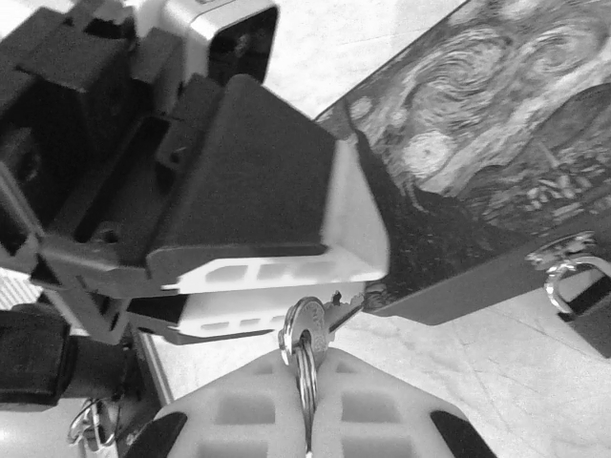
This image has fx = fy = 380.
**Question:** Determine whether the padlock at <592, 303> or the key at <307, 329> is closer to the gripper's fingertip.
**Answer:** the key

